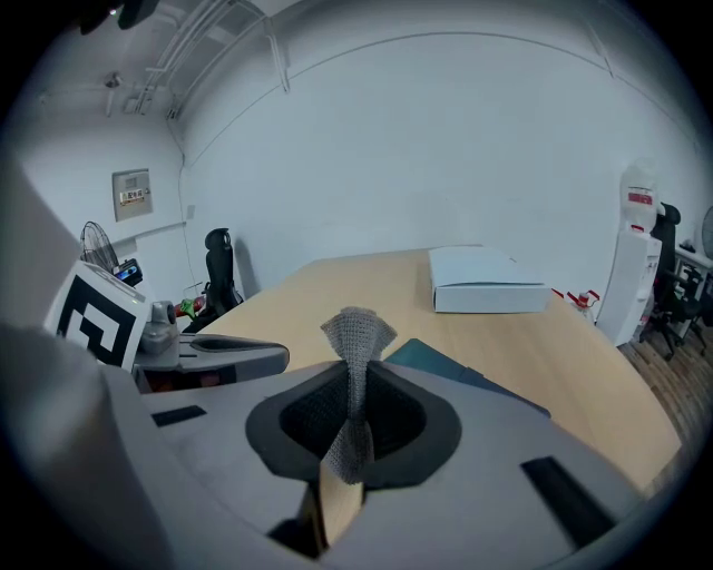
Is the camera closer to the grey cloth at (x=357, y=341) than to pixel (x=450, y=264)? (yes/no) Yes.
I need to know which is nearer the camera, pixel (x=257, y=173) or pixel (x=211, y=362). pixel (x=211, y=362)
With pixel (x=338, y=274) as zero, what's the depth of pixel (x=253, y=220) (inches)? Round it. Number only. 22
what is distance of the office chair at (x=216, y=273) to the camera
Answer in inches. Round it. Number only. 46
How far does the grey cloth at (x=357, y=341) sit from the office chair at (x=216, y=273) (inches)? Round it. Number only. 62
